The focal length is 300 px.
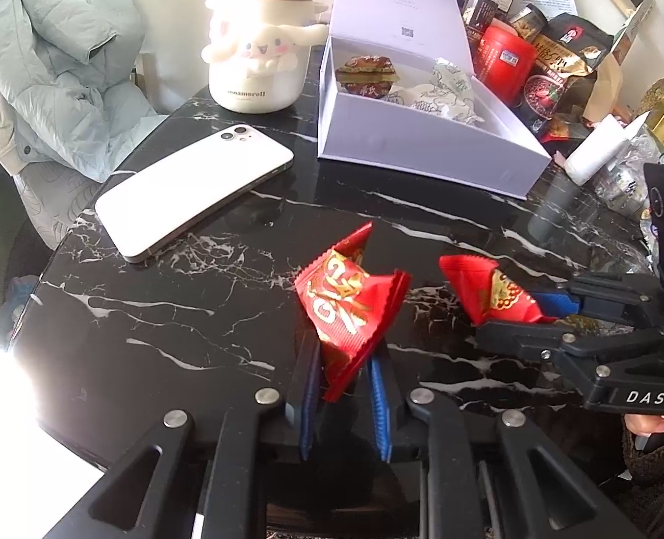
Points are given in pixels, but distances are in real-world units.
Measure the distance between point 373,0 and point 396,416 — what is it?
52.3cm

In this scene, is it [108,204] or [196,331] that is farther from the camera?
[108,204]

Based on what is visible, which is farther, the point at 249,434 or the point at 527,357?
the point at 527,357

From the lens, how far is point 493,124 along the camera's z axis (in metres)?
0.32

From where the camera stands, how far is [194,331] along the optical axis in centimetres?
14.0

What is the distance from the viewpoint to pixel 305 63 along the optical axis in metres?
0.23

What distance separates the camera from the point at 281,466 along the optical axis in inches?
4.46

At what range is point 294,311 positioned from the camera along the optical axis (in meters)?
0.16

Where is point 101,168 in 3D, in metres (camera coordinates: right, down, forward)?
(-0.490, -0.204, 0.470)

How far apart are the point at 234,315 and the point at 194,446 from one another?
9.0 centimetres

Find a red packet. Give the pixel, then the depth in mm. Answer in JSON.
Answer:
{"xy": [349, 306], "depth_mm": 103}

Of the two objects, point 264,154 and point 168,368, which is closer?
point 168,368

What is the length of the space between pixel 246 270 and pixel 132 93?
823mm

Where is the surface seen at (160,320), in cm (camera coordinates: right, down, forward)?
(-9.0, 2.7, 13.8)

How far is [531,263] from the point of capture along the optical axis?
218 millimetres

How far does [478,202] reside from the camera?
24.9 cm

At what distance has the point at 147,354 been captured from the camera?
127 millimetres

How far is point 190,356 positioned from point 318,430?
71mm
